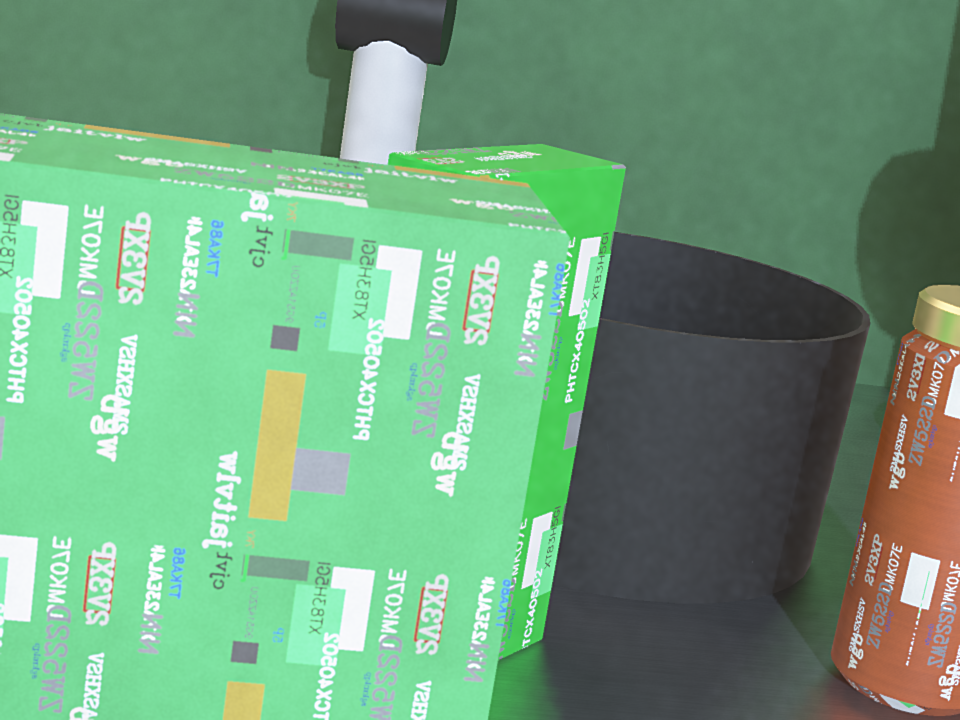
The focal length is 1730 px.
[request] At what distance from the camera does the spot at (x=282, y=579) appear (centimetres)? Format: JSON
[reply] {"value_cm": 39.6}
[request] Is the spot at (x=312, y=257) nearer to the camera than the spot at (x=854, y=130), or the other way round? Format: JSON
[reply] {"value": "spot at (x=312, y=257)"}
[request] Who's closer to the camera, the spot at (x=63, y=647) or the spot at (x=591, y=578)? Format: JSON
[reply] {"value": "spot at (x=63, y=647)"}
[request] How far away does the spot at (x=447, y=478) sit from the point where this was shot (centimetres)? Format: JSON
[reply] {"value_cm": 39.4}
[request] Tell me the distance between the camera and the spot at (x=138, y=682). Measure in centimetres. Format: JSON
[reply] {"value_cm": 39.9}
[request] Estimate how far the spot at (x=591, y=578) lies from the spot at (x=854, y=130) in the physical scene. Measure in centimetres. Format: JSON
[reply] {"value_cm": 47.2}
